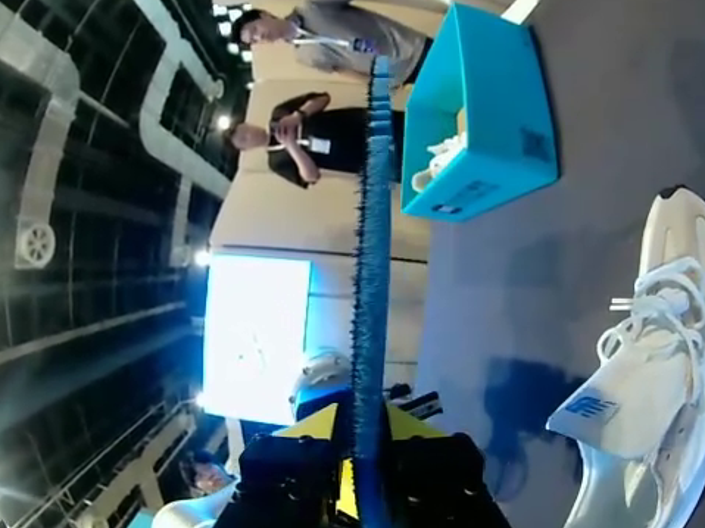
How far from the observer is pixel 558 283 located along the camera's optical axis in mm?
327

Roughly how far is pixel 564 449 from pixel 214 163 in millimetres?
6850

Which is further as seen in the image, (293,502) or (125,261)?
(125,261)

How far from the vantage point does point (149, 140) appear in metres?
4.102

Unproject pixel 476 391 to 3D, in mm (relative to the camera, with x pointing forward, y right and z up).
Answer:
(508, 231, -235)

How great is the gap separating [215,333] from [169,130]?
464.1 centimetres

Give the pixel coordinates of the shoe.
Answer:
(658, 402)

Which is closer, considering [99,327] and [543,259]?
[543,259]

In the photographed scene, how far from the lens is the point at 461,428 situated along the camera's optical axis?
21.01 inches

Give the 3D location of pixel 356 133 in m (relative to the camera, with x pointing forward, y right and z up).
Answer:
(1.725, 0.022, 0.779)

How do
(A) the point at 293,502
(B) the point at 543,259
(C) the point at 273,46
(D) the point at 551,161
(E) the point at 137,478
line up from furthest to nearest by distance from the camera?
(E) the point at 137,478
(C) the point at 273,46
(B) the point at 543,259
(D) the point at 551,161
(A) the point at 293,502

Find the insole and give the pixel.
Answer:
[367,297]

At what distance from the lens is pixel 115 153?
139.83 inches

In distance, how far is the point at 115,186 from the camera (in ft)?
12.193

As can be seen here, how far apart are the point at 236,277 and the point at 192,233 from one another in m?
4.575

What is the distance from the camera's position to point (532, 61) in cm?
34.3

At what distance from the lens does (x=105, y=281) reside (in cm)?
377.9

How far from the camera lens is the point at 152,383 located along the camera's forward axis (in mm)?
4758

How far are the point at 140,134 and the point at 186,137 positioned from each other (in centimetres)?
113.2
